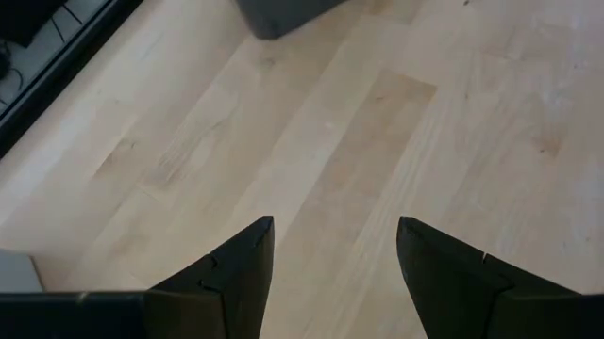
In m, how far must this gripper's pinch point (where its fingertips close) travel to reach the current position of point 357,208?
0.115

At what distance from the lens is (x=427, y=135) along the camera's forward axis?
0.758 feet

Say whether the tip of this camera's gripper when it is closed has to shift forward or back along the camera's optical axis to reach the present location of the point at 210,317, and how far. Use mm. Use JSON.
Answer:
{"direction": "back", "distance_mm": 55}

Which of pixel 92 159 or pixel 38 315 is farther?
pixel 92 159

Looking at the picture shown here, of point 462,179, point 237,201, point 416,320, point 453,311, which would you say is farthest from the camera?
point 237,201

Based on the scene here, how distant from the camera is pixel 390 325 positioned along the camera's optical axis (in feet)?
0.623

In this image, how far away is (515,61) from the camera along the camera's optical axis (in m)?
0.239

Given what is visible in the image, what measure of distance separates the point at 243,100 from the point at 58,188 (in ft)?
0.625

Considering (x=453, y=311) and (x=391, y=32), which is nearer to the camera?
(x=453, y=311)

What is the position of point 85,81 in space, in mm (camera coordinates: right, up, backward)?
(-235, 98, -324)

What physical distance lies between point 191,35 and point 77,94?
0.443 ft

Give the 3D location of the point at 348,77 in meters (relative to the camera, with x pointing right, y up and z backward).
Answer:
(0.038, 0.082, -0.264)

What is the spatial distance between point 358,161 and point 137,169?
0.193 meters

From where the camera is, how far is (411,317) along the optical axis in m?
0.189

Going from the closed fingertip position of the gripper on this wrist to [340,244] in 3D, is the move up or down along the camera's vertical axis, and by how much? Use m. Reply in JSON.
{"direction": "down", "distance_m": 0.031}

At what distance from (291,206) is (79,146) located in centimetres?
22.2

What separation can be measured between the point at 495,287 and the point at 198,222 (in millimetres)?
218

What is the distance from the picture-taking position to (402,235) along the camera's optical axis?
3.93 inches

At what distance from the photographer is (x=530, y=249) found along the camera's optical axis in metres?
0.190

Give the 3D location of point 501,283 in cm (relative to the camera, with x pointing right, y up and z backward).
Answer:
(4.0, -2.2, -6.1)

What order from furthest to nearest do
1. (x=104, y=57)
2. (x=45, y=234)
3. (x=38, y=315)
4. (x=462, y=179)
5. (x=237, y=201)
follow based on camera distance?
1. (x=104, y=57)
2. (x=45, y=234)
3. (x=237, y=201)
4. (x=462, y=179)
5. (x=38, y=315)

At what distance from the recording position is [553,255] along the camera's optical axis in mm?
187

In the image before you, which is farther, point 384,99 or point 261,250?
point 384,99

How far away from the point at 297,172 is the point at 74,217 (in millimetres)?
201

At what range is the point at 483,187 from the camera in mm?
210

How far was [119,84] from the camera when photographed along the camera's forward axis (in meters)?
0.313

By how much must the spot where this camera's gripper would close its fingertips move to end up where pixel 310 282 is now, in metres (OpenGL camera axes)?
(-0.006, -0.056, -0.099)
